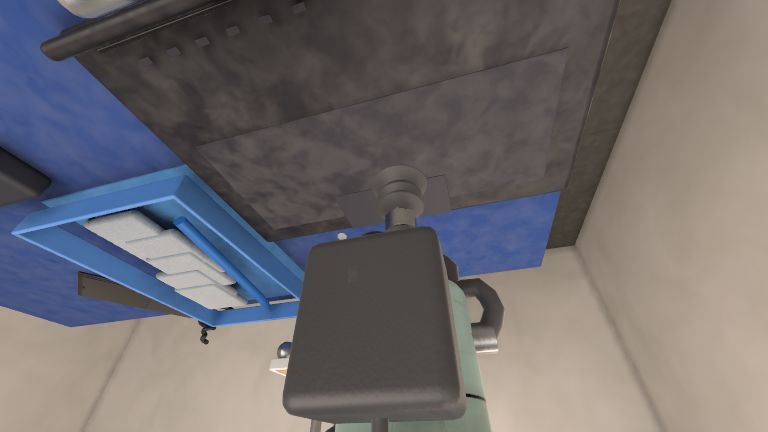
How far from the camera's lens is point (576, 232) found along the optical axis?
196.6 cm

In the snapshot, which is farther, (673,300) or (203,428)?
(203,428)

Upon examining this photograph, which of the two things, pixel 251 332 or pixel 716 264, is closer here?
pixel 716 264

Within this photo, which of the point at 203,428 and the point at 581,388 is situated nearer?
the point at 581,388

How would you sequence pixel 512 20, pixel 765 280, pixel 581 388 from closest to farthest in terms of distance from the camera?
pixel 512 20
pixel 765 280
pixel 581 388

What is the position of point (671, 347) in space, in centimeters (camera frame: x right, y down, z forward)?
(122.2, 55.9, 126.5)

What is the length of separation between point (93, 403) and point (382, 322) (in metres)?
3.533

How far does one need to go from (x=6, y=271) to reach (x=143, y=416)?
6.710 ft

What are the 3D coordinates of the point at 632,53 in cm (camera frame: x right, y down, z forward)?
(91.2, -59.6, 109.1)

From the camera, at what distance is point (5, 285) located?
87.0cm

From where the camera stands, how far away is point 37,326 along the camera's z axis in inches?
82.88

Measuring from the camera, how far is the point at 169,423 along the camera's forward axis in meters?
2.096

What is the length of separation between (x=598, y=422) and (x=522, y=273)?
86.3 cm

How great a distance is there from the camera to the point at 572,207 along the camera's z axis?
176.8 cm

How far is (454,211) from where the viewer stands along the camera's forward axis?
0.618 metres

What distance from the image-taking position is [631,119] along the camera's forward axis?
125.8 centimetres

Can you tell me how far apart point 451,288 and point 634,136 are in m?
1.607

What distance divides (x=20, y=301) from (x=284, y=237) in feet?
3.392

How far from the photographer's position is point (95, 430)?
7.272ft

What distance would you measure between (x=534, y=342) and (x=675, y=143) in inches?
49.79

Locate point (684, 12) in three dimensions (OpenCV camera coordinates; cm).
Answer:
(93.4, -63.3, 92.5)

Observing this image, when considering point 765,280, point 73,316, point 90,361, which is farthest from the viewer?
point 90,361

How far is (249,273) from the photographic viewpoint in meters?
0.809
